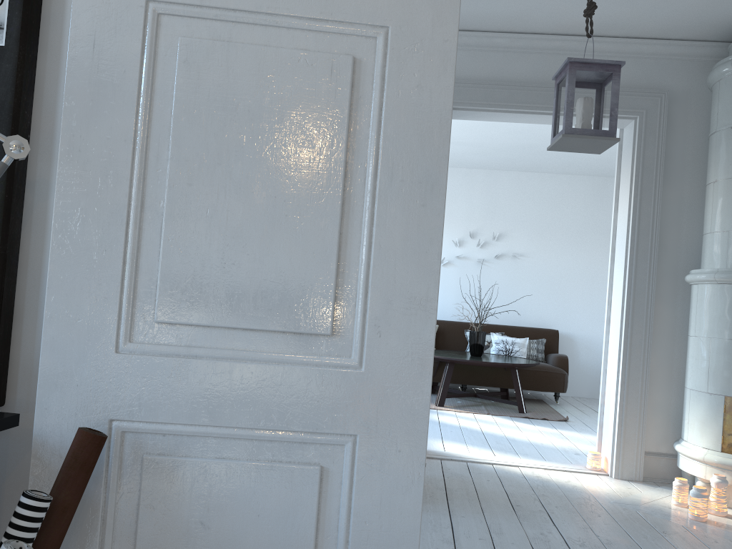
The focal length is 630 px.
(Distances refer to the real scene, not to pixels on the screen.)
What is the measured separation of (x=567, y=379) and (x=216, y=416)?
6597 millimetres

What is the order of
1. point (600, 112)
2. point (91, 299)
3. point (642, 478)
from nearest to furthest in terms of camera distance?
point (91, 299) < point (600, 112) < point (642, 478)

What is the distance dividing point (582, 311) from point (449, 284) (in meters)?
1.70

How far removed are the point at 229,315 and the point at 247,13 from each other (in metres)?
0.53

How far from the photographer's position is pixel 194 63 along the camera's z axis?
1.09m

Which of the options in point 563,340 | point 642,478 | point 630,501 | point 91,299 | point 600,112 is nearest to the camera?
point 91,299

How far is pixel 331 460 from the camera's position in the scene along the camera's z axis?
110 cm

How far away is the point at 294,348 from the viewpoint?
3.61 ft

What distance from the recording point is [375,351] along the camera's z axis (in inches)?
43.5

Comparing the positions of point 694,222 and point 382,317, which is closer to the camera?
point 382,317

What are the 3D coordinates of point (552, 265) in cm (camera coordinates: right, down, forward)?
(237, -26, 805)

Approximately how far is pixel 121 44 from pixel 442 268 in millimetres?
7224

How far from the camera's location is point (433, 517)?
3.01 metres

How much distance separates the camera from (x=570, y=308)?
8.02 metres

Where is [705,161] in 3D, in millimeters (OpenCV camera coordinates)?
(2190, -802, 4093)

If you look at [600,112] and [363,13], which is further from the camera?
[600,112]

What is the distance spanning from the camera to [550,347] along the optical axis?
7754mm

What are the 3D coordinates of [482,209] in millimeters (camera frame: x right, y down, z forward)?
(1502, -990, 8148)

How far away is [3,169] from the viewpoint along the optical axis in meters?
1.07

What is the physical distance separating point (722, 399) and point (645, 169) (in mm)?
1492

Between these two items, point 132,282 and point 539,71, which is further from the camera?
point 539,71

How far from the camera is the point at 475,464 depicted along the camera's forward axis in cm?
412

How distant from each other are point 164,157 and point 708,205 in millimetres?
3666
